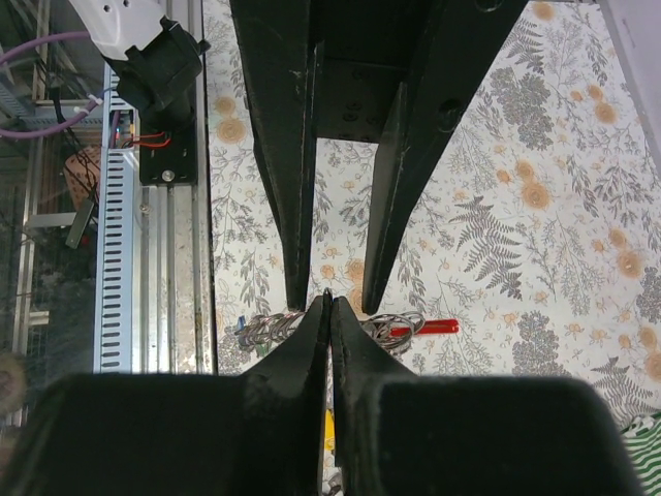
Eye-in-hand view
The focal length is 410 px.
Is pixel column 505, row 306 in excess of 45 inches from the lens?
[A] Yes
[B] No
B
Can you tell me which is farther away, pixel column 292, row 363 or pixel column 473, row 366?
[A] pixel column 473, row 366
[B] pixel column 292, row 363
A
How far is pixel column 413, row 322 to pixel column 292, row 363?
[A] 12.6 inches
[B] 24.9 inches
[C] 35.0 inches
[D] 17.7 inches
D
